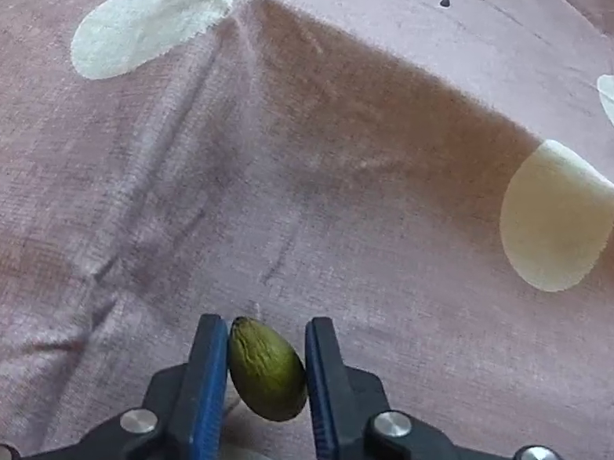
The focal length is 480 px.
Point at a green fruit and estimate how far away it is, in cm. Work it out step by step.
Pixel: (268, 375)
Endpoints: (232, 324), (297, 415)
Apparent span = √((297 - 232)² + (415 - 324)²) = 112 px
Real span ≈ 2.8 cm
Depth = focal length · real span / apparent span = 480 · 2.8 / 112 = 12.0 cm
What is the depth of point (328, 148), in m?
0.16
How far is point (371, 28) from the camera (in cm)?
17.8
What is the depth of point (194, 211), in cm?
13.4
